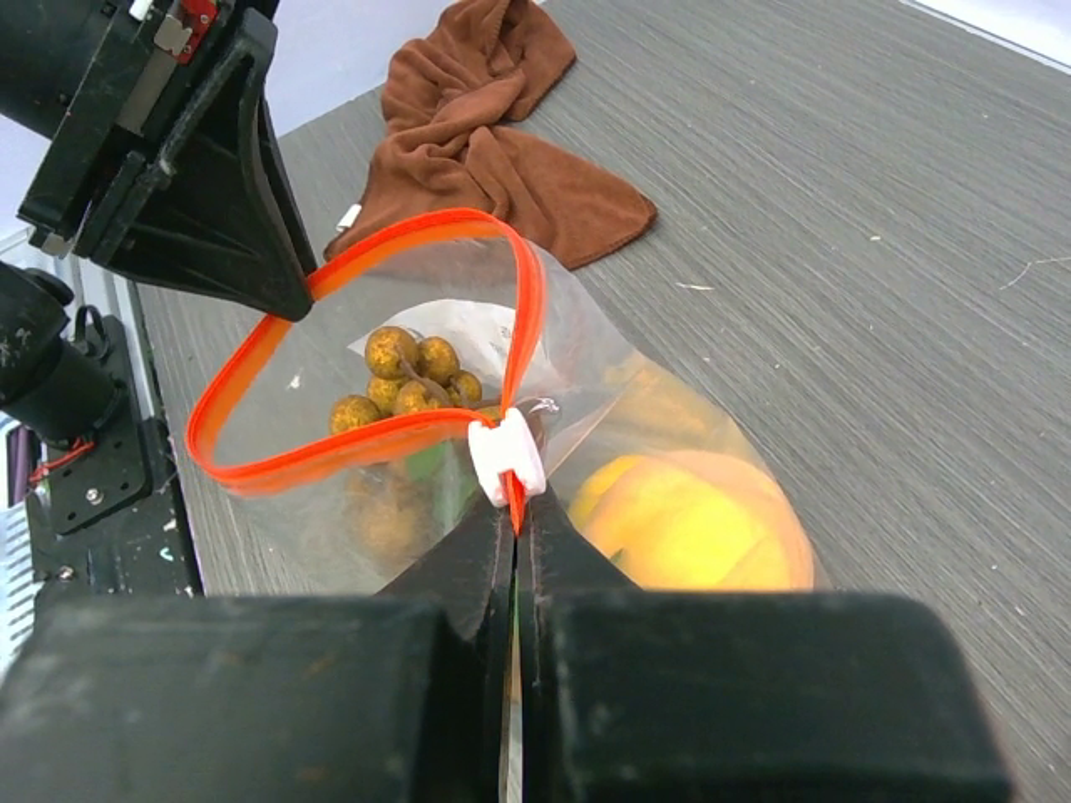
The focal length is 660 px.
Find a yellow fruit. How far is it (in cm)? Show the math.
Position in the image: (392, 343)
Opposite edges: (365, 352), (417, 352)
Apparent span = 417 - 365 = 52 px
Actual span: about 2.1 cm
Depth = focal length * actual span / apparent span = 660 * 2.1 / 52 = 26.7 cm
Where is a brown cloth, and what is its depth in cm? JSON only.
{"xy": [496, 54], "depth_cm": 61.9}
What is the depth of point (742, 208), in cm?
47.7
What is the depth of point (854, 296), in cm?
41.6
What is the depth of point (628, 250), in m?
0.479
